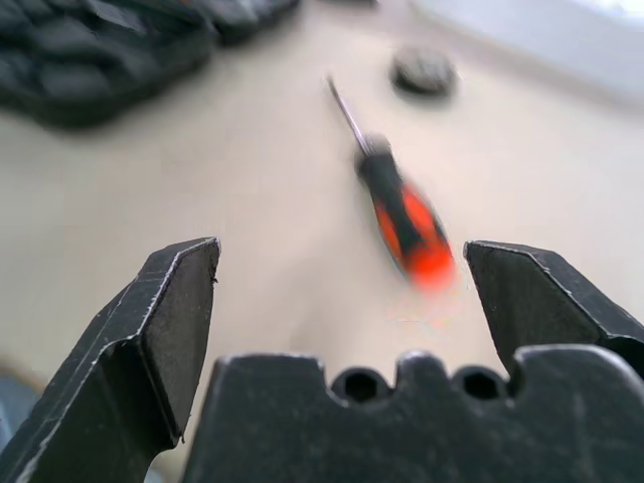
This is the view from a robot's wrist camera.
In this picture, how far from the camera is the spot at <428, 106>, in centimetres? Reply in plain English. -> The depth of the spot at <428, 106> is 30.1 centimetres.
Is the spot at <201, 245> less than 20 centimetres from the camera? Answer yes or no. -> Yes
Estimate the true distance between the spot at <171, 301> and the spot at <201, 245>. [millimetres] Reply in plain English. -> The straight-line distance between the spot at <171, 301> and the spot at <201, 245> is 22 millimetres.
